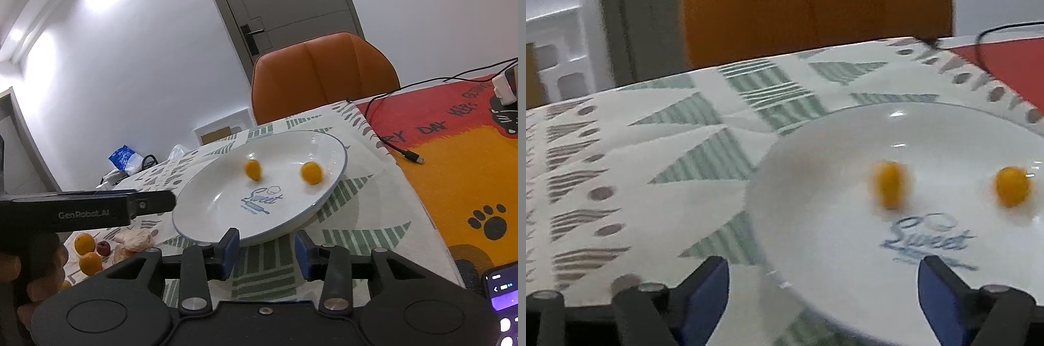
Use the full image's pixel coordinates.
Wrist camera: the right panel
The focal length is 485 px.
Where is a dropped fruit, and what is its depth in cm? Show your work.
Location: (890, 183)
Edge pixels: (890, 161), (890, 211)
Apparent span = 211 - 161 = 50 px
Real span ≈ 3.0 cm
Distance = focal length * real span / apparent span = 485 * 3.0 / 50 = 29.1 cm
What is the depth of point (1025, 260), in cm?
25.7
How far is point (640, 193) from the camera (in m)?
0.310
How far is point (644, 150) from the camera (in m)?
0.354
